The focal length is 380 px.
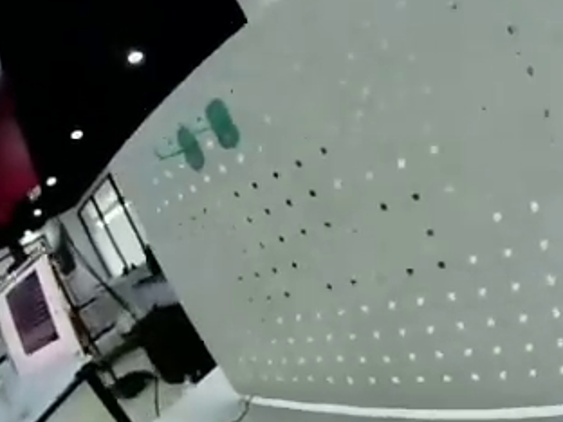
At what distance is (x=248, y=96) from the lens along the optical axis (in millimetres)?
296

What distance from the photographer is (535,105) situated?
0.584 feet

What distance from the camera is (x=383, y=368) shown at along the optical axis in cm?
31.4

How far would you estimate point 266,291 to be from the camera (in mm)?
368

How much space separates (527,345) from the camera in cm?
22.3

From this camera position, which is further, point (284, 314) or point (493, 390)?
point (284, 314)

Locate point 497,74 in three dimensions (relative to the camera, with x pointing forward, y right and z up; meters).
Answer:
(0.186, 0.122, 0.083)

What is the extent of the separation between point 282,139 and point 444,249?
0.145 m

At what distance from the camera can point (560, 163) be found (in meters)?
0.179

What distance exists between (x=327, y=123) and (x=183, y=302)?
31.9cm

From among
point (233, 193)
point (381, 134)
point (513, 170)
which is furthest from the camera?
point (233, 193)

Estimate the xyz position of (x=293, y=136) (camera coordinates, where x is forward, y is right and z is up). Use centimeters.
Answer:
(28.6, 0.9, 5.7)

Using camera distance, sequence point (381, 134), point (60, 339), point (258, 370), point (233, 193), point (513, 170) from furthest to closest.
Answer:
1. point (60, 339)
2. point (258, 370)
3. point (233, 193)
4. point (381, 134)
5. point (513, 170)

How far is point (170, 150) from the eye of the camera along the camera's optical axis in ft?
1.233

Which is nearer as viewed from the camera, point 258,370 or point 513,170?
point 513,170

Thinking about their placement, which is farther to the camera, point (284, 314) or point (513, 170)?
point (284, 314)

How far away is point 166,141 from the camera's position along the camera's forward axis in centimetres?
37.3

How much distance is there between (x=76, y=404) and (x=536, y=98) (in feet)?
13.898

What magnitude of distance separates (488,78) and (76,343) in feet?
2.546

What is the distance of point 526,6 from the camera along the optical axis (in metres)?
0.159

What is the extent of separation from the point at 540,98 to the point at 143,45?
3.968 metres

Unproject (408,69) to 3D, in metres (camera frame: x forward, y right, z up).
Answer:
(0.217, 0.077, 0.090)

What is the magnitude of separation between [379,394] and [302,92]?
10.99 inches
